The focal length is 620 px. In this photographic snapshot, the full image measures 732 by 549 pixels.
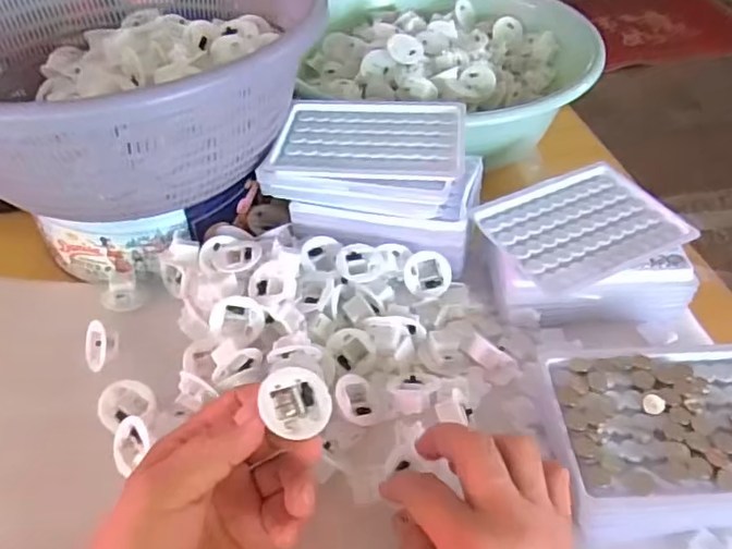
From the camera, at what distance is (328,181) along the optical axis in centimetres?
41.3

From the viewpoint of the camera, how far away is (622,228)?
1.436 ft

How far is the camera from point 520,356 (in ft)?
1.370

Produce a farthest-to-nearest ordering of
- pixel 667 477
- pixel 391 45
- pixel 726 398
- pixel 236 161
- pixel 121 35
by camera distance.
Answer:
pixel 391 45, pixel 121 35, pixel 236 161, pixel 726 398, pixel 667 477

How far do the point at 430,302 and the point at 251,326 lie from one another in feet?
0.405

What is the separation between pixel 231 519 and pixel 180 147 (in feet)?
0.677

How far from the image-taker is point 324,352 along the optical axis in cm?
38.8

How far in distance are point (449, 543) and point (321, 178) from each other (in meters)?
0.241

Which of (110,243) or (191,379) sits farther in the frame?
(110,243)

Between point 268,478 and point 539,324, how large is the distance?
213mm

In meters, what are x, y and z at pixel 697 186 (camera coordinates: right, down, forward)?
(0.884, -0.234, 1.661)

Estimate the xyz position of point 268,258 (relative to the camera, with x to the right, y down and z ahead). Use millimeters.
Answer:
(-66, -11, 420)

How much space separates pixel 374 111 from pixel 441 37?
0.560 ft

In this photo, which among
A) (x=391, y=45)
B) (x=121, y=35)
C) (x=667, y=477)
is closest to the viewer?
(x=667, y=477)

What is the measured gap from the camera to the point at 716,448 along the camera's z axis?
0.323m

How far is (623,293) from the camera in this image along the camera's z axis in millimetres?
413

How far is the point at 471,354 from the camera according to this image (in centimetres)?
40.4

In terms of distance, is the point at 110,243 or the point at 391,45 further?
the point at 391,45

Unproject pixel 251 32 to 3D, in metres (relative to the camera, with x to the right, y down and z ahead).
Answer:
(-0.085, -0.180, 0.463)

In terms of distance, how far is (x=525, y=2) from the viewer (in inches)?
25.66

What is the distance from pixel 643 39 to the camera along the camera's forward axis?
236.6cm

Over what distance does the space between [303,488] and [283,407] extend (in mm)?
37

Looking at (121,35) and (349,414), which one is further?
(121,35)
